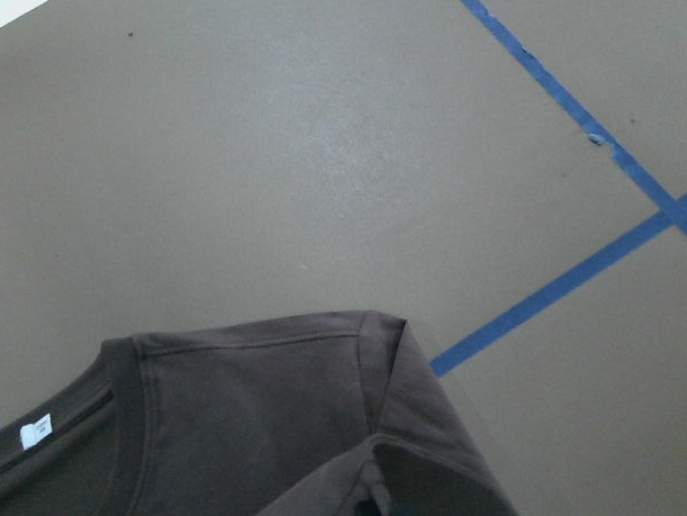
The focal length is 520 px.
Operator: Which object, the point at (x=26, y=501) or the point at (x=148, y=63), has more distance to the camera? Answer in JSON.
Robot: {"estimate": "point at (x=148, y=63)"}
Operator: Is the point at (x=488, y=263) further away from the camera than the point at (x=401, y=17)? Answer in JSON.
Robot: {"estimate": false}
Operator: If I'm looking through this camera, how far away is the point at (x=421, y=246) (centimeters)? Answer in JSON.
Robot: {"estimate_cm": 30.4}
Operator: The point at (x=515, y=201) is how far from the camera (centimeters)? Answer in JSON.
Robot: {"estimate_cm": 30.5}
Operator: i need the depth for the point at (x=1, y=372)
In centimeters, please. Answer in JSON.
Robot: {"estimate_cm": 31.2}
